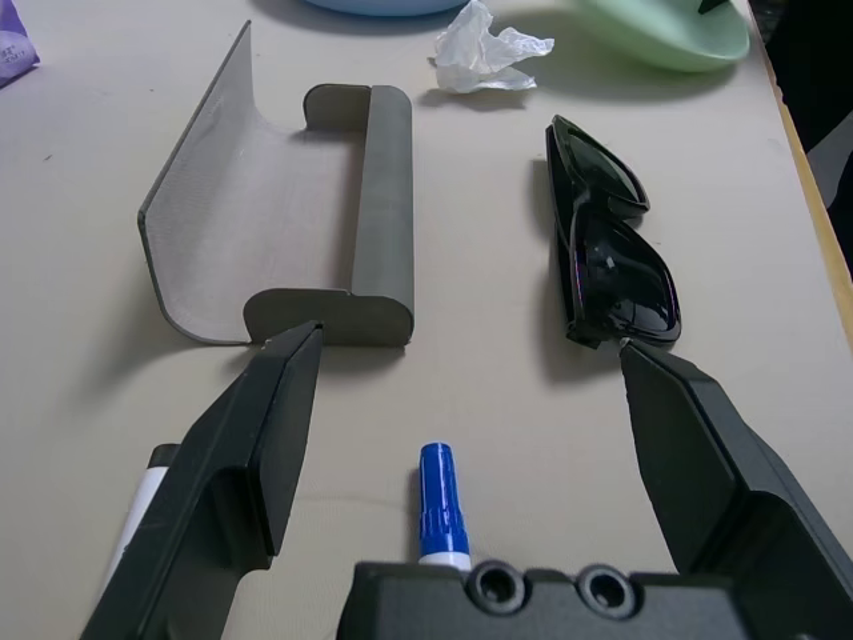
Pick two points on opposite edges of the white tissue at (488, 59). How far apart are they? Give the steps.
Actual size ~ 6.6 cm
Edge pixels: (440, 34), (535, 83)
Size in pixels = sqrt((535 - 440)**2 + (83 - 34)**2) = 107 px
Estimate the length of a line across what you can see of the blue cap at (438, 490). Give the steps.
Actual size ~ 3.2 cm
Edge pixels: (435, 443), (444, 550)
Size in pixels = sqrt((444 - 435)**2 + (550 - 443)**2) = 107 px
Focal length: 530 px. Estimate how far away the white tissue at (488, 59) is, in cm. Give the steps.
Distance = focal length * actual size / size in pixels = 530 * 6.6 / 107 = 32.7 cm
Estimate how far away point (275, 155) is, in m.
0.273
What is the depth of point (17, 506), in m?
0.150
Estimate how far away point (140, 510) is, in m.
0.139
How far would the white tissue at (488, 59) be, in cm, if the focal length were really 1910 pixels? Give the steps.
Distance = focal length * actual size / size in pixels = 1910 * 6.6 / 107 = 117.8 cm
